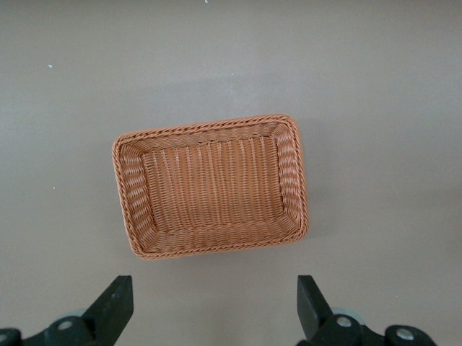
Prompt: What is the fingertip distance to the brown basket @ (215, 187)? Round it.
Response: 41 cm

